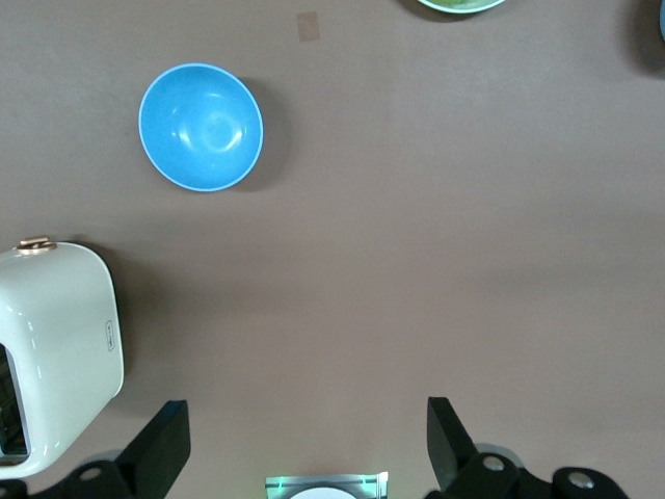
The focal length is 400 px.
[request] Tell me the width of the blue bowl @ (200,116) in the real world. Report lengths in centimeters. No need to be exact. Digits only.
[reply] 13
